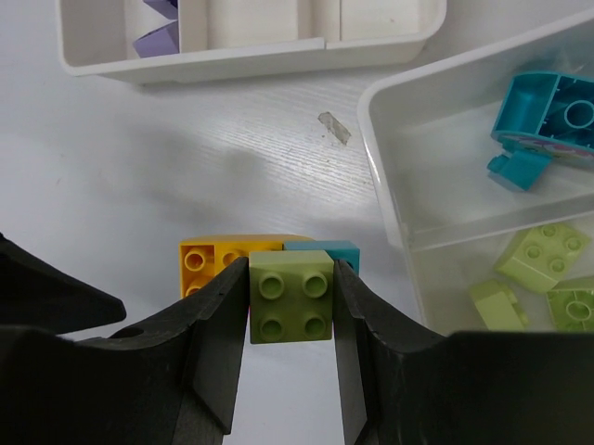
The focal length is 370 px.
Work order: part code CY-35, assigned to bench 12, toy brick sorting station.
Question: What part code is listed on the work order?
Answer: CY-35

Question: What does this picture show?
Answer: A black gripper is holding a light green toy brick above other bricks on a pale surface, with white bins of bricks nearby.

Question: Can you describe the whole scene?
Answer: A black two-fingered gripper holds a green toy brick over an orange and a teal brick on a pale tabletop. White divided bins sit along the top and right, with purple bricks in one and teal and green bricks in the other.

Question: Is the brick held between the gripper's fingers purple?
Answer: No, it's light green.

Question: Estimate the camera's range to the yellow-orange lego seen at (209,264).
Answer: about 0.17m

